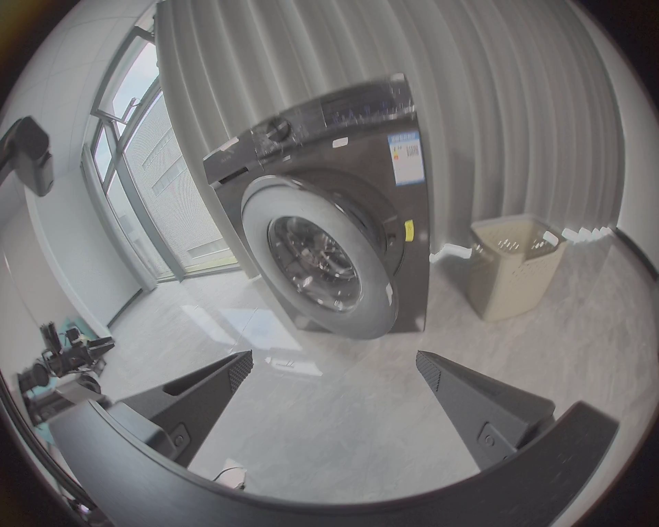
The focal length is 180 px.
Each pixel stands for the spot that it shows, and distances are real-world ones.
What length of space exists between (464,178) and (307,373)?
1.19 metres

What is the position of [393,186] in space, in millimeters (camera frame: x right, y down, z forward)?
(141, -171, 366)

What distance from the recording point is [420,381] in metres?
0.50

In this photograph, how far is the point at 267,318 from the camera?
1.00 m

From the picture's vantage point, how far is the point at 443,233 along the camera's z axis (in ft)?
3.12

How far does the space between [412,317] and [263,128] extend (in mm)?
735

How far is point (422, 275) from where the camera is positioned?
0.48 m

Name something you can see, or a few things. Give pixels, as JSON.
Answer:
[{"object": "basket", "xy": [515, 264]}]

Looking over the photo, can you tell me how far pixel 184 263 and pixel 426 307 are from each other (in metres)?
2.80

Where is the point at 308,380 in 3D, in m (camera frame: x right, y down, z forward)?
(-0.087, 0.472, 0.630)

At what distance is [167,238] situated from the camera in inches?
72.97

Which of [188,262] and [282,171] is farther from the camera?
[188,262]

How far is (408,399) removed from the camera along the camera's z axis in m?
0.47

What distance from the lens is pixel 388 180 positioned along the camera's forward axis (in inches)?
14.23

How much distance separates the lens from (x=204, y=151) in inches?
34.11

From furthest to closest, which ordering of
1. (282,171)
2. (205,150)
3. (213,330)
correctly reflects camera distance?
(213,330), (205,150), (282,171)

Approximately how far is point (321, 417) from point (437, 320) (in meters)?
0.59

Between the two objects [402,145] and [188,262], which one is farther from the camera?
[188,262]
